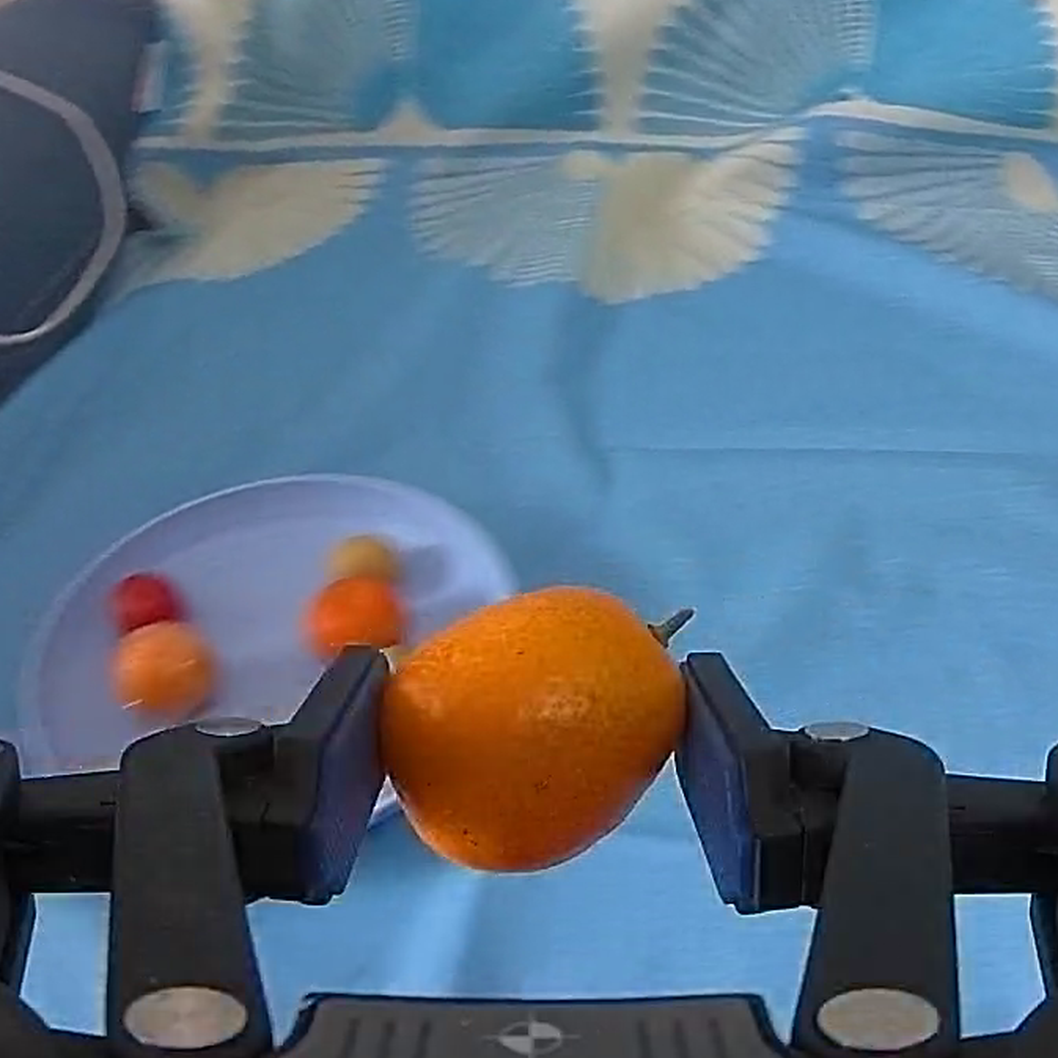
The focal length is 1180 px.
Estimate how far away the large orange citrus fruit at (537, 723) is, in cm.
12.7
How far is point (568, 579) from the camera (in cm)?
47.7
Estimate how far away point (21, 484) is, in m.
0.565
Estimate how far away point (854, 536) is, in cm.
47.1
